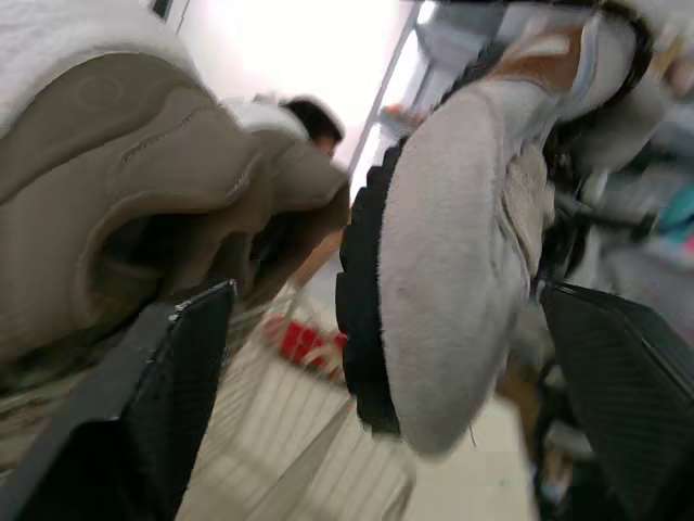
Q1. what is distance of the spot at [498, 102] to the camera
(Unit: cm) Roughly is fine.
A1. About 10 cm.

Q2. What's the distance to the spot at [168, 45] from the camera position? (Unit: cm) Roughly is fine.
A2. About 15 cm.

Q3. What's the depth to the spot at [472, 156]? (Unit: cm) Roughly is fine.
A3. About 9 cm.

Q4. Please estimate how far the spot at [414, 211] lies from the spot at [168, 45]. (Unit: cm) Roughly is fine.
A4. About 12 cm.

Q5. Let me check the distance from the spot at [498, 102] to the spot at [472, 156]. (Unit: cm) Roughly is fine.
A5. About 2 cm.

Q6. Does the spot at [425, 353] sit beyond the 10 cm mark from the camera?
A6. No.

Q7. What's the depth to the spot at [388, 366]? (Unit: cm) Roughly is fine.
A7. About 8 cm.

